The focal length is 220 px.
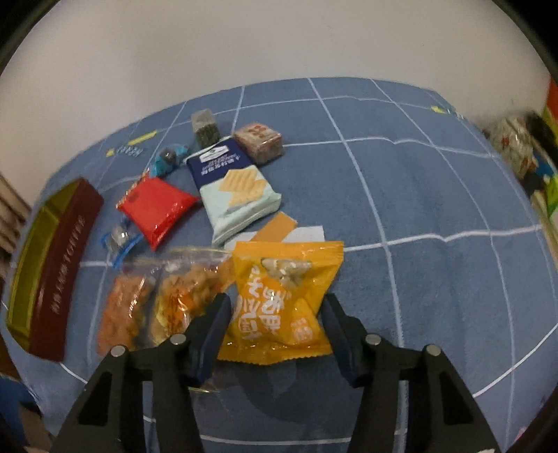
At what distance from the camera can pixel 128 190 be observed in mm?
223

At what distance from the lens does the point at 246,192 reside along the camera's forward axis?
16.2 cm

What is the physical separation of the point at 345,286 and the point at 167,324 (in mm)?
113

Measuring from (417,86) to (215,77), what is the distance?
1.386ft

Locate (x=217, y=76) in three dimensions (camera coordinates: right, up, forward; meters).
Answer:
(-0.111, 0.322, 0.317)

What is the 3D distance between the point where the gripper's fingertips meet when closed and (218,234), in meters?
0.062

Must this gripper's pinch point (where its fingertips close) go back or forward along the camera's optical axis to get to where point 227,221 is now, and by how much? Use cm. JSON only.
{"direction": "forward", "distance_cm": 2.0}

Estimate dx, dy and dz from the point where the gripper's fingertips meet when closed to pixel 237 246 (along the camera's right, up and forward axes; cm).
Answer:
(-2.4, 3.3, 0.0)

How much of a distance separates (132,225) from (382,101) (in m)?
0.378

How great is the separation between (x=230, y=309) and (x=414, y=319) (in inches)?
4.44

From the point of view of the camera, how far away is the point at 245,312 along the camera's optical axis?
0.346ft

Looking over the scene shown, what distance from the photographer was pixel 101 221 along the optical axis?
0.673 feet

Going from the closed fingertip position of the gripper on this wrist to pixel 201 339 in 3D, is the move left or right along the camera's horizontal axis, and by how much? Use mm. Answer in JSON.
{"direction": "left", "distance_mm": 30}

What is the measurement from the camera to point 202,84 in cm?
32.8

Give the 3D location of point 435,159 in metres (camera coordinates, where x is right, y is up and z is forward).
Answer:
(0.178, 0.091, 0.176)

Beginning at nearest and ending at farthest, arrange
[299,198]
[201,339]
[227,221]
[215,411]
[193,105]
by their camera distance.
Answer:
[201,339]
[215,411]
[227,221]
[299,198]
[193,105]

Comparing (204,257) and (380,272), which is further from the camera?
(204,257)

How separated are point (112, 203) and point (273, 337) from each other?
25.9 centimetres

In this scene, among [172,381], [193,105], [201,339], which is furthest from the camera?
[193,105]

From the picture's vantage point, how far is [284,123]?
0.775 feet

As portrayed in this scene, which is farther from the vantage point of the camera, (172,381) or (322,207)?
(322,207)

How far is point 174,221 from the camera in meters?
0.168

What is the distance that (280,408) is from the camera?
9.6 cm

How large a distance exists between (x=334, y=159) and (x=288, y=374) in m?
0.182

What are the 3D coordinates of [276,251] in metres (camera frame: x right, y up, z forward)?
(0.001, -0.006, 0.121)

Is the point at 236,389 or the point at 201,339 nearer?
the point at 201,339

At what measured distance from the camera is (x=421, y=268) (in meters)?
0.124
